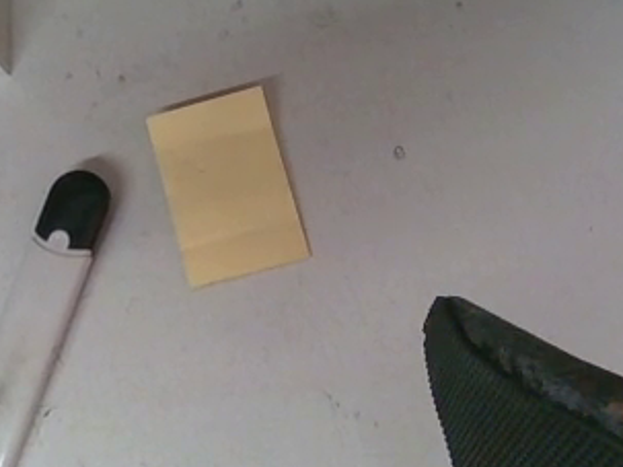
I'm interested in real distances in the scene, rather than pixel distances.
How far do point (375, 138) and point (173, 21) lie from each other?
0.107 m

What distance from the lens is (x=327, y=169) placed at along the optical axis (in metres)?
0.347

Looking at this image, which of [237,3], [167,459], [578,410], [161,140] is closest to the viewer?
[578,410]

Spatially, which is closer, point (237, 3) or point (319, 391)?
point (319, 391)

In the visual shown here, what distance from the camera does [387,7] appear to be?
0.364 meters

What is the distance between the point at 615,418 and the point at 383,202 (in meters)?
0.250

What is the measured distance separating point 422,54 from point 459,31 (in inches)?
0.73

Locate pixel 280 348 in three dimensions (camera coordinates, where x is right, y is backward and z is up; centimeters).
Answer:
(-1.3, -32.9, -4.6)

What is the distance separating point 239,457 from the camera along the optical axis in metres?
0.319

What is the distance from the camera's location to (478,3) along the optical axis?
14.30 inches

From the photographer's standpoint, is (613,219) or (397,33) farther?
(397,33)

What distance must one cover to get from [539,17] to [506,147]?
0.197 ft

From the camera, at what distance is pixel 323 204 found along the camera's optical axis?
343 millimetres

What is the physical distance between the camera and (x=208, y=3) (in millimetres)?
369

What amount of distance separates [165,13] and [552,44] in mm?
168

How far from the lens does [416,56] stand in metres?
0.358

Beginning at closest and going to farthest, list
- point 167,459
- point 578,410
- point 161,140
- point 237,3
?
point 578,410, point 167,459, point 161,140, point 237,3

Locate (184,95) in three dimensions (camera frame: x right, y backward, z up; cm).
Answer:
(-5.7, -35.7, 6.1)

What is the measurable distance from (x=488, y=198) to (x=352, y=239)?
56 millimetres

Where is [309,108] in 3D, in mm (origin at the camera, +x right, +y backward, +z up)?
(-2, -354, 54)

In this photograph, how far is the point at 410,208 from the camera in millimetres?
342

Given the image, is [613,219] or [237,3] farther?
[237,3]

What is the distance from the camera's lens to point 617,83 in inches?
13.86
